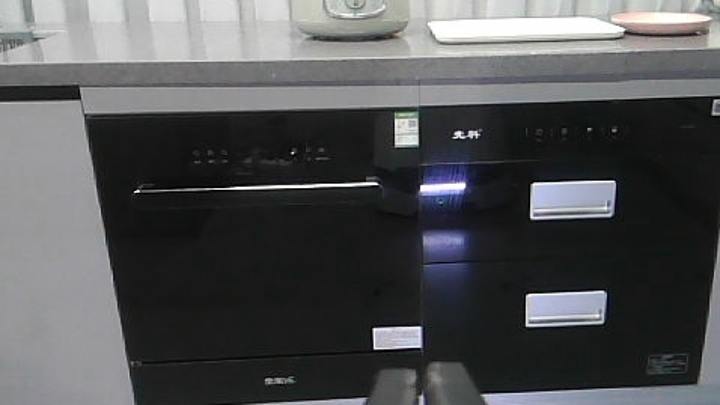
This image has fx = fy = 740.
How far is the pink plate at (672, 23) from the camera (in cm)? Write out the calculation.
Physical span ~ 18.3 cm
Edges: (613, 23), (708, 23)
Span in the image = 708 - 613 = 95 px
Depth = focal length * physical span / span in the image = 740 * 18.3 / 95 = 142.5 cm
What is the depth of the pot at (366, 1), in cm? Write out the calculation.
Physical span ~ 23.0 cm
Edges: (292, 1), (407, 1)
Span in the image = 407 - 292 = 115 px
Depth = focal length * physical span / span in the image = 740 * 23.0 / 115 = 148.0 cm
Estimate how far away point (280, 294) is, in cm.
146.0
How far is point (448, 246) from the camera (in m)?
1.454
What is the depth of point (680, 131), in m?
1.398
